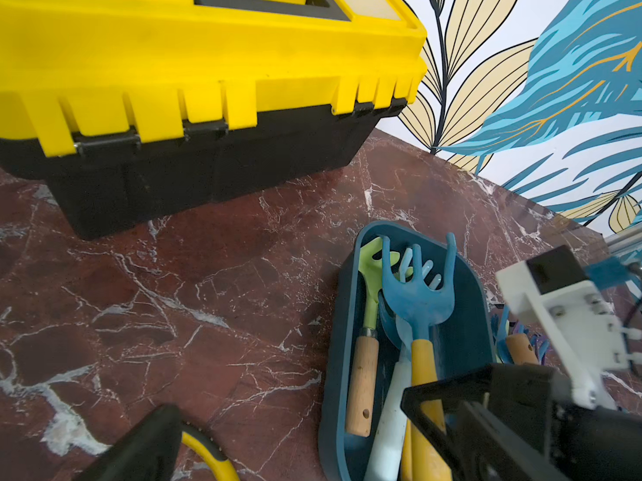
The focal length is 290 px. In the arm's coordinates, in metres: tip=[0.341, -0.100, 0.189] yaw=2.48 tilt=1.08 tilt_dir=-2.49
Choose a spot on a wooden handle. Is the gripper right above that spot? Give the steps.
Wooden handle: pixel (362, 377)
Where the gripper would land: (222, 433)
Offset right in the picture ≈ 0.111 m
Offset up in the picture ≈ 0.041 m
Picture right, in the arm's axes = (cos(yaw), sin(yaw)) = (cos(2.48), sin(2.48)) = (-0.789, 0.614)
Picture up, in the arm's axes = (-sin(yaw), cos(yaw)) = (-0.614, -0.789)
Move = offset right × picture right + offset up × picture up = 0.111 × (-0.789, 0.614) + 0.041 × (-0.614, -0.789) = (-0.113, 0.036) m
Goal = tip + move = (0.341, -0.100) + (-0.113, 0.036) = (0.228, -0.064) m
Length of the move = √((-0.113)² + 0.036²) = 0.119 m
Lined up (within 0.02 m)? 0.119 ≥ 0.02, so no
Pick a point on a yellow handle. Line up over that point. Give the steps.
Yellow handle: pixel (432, 473)
Where the gripper would land: (222, 433)
Offset right in the picture ≈ 0.158 m
Offset up in the picture ≈ -0.025 m
Picture right, in the arm's axes = (cos(yaw), sin(yaw)) = (cos(2.48), sin(2.48)) = (-0.789, 0.614)
Picture up, in the arm's axes = (-sin(yaw), cos(yaw)) = (-0.614, -0.789)
Move = offset right × picture right + offset up × picture up = 0.158 × (-0.789, 0.614) + (-0.025) × (-0.614, -0.789) = (-0.109, 0.117) m
Goal = tip + move = (0.341, -0.100) + (-0.109, 0.117) = (0.232, 0.017) m
Length of the move = √((-0.109)² + 0.117²) = 0.160 m
Lined up already (within 0.02 m)? 0.160 ≥ 0.02, so no
